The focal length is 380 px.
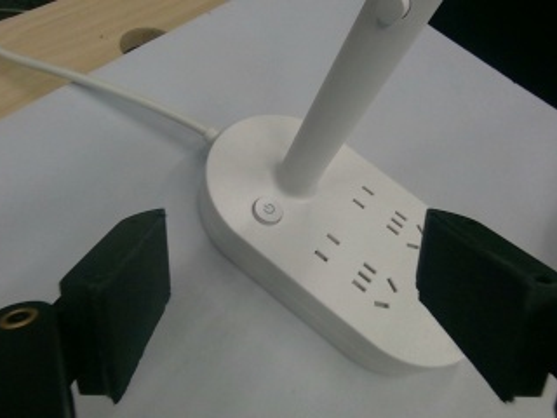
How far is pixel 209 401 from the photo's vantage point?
0.18 m

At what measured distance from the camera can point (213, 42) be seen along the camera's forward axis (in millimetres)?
299

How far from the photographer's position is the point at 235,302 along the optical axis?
0.664 feet

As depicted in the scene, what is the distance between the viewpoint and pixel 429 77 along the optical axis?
1.188 ft

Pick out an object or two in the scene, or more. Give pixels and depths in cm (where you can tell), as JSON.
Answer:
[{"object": "wooden strip", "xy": [2, 72], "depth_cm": 25.4}, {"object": "round power button", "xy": [268, 209], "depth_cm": 19.9}, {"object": "white cord", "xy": [67, 74]}]

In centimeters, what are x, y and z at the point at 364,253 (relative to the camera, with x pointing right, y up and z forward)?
(4.6, -2.4, 20.5)

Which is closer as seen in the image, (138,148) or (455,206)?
(138,148)

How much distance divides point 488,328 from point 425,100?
302 mm

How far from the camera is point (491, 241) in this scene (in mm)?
84

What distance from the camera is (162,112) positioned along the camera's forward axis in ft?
0.77

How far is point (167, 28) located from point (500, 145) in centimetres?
31.0

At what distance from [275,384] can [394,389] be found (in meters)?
0.07

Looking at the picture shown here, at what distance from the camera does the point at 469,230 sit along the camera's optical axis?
3.52 inches

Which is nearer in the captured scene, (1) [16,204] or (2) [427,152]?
(1) [16,204]

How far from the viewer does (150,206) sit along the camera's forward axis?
21.4 cm

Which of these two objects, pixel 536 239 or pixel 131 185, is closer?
pixel 131 185

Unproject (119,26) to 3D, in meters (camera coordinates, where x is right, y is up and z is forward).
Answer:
(-0.134, 0.152, 0.309)

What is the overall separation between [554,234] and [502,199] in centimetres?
4.8
